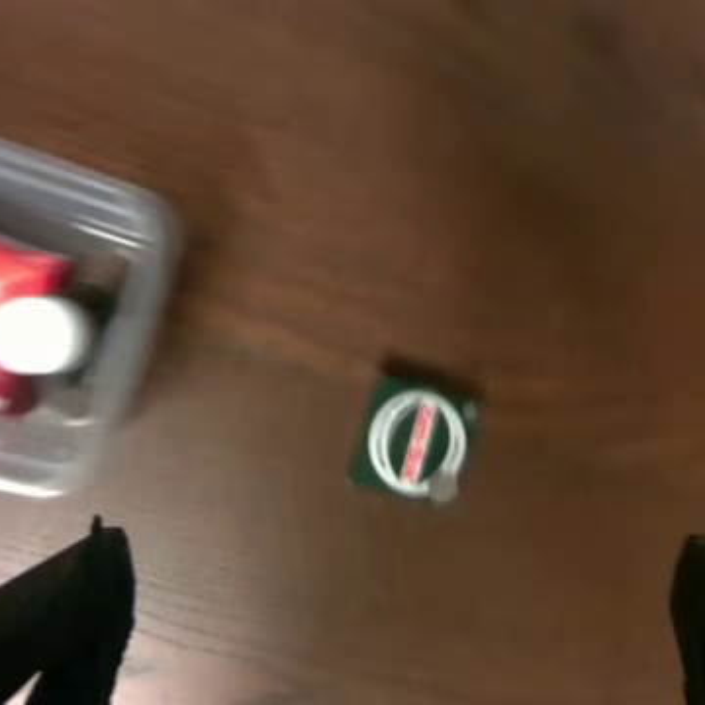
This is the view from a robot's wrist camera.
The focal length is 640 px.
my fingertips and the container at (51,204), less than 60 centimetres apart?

Yes

